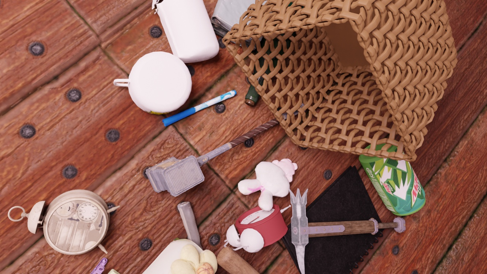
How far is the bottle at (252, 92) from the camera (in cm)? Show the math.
Edges: (287, 39), (249, 106)
Real size parallel to the image plane ≈ 13.8 cm
Size in pixels = √((287 - 249)² + (106 - 39)²) = 77 px
Focal length ≈ 350 px
Distance from the camera = focal length × real size / size in pixels = 350 × 13.8 / 77 = 62.7 cm
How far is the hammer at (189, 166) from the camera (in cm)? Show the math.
Edges: (150, 183), (278, 122)
Real size parallel to the image plane ≈ 24.4 cm
Size in pixels = √((278 - 150)² + (183 - 122)²) = 142 px
Distance from the camera = focal length × real size / size in pixels = 350 × 24.4 / 142 = 60.1 cm
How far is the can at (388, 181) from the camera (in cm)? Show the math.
Edges: (374, 156), (408, 215)
Real size parallel to the image plane ≈ 13.9 cm
Size in pixels = √((408 - 374)² + (215 - 156)²) = 68 px
Distance from the camera = focal length × real size / size in pixels = 350 × 13.9 / 68 = 71.5 cm
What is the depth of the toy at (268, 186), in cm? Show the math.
Edges: (257, 203), (297, 166)
Real size parallel to the image plane ≈ 9.9 cm
Size in pixels = √((297 - 257)² + (203 - 166)²) = 54 px
Distance from the camera = focal length × real size / size in pixels = 350 × 9.9 / 54 = 64.2 cm
